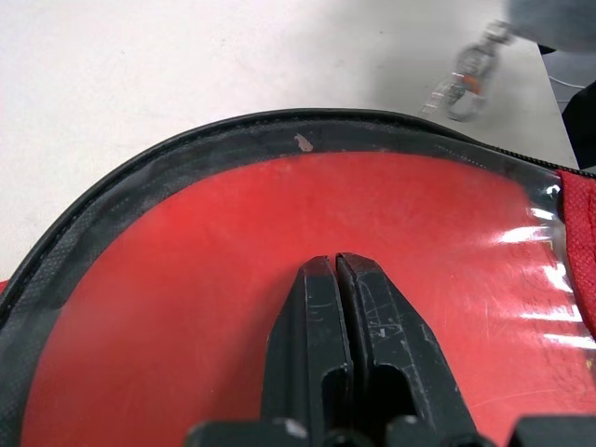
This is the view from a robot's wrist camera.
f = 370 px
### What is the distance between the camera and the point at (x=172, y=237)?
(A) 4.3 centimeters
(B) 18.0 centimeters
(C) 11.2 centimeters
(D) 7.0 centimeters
C

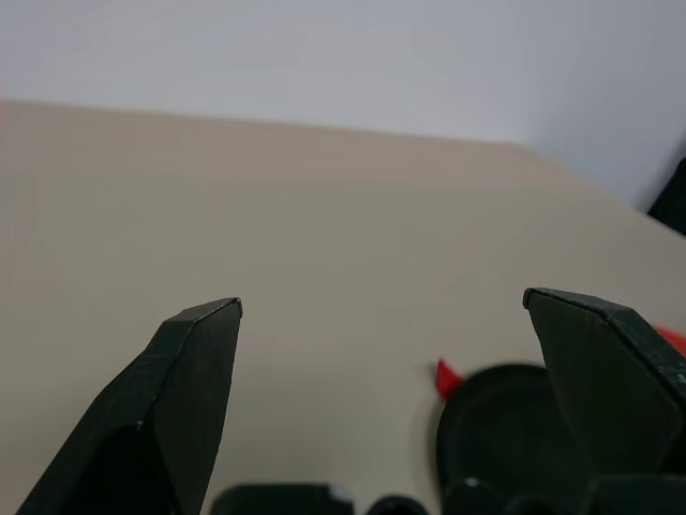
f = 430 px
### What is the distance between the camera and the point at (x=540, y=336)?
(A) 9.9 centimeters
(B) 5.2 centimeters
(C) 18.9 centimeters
A

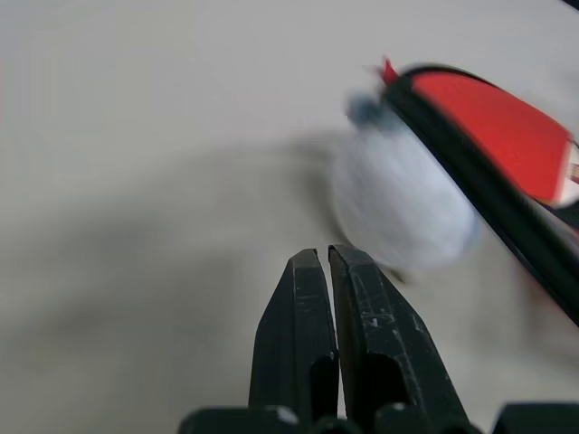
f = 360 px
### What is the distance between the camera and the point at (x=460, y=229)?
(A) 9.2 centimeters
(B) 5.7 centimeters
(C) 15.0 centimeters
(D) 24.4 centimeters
C

